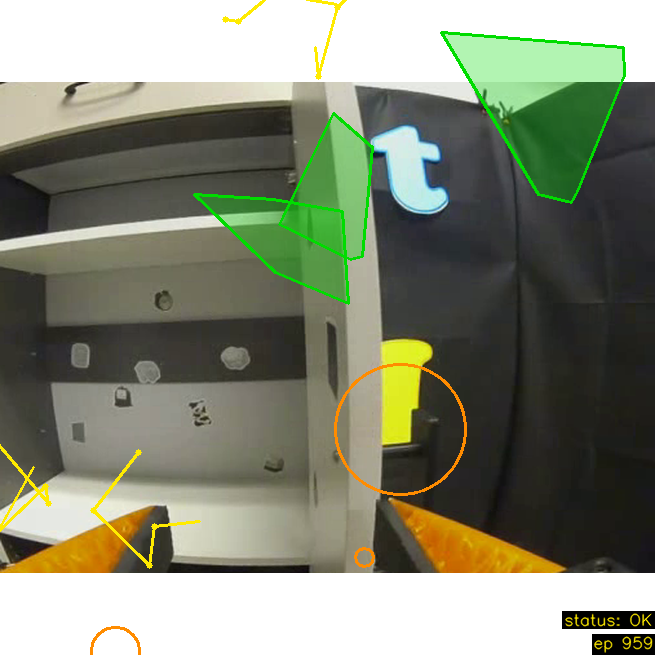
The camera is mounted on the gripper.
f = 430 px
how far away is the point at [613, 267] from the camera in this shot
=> 0.802 metres.
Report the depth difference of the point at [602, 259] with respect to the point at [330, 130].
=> The point at [602, 259] sits 0.653 metres further back.
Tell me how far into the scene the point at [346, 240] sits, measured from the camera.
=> That's 0.175 metres.
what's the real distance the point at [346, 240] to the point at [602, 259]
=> They're about 0.940 metres apart.
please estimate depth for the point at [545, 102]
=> It's 0.934 metres away.
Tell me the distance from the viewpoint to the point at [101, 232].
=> The depth is 0.414 metres.
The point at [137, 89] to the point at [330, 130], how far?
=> About 0.409 metres.
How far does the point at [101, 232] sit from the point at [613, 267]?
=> About 1.016 metres apart.
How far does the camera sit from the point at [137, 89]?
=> Depth: 0.406 metres.
